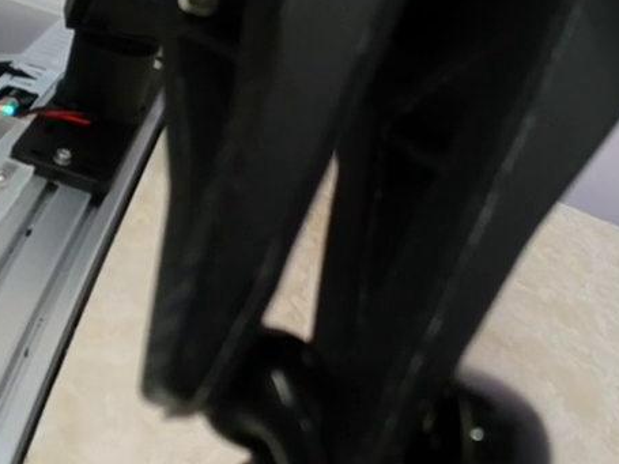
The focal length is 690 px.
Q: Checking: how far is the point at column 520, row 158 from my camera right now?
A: 7.6 cm.
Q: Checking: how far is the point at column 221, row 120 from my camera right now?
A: 9.7 cm.
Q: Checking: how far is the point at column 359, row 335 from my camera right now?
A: 8.3 cm.
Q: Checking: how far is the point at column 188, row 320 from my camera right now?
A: 6.7 cm.
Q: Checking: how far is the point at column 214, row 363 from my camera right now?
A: 6.7 cm.
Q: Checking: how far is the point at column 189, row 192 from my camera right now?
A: 8.6 cm.
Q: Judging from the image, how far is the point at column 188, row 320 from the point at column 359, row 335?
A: 2.5 cm.
